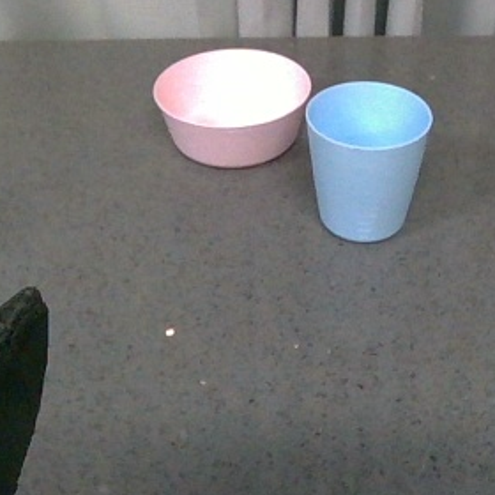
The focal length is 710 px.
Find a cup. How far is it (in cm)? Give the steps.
Location: (370, 128)
Edges: (369, 82), (369, 241)
Span in pixels = 241 - 82 = 159 px
Actual span ~ 10.2 cm
Distance from the camera = focal length * actual span / span in pixels = 710 * 10.2 / 159 = 45.5 cm
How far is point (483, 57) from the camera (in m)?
0.664
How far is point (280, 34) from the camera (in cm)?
71.0
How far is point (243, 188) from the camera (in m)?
0.496
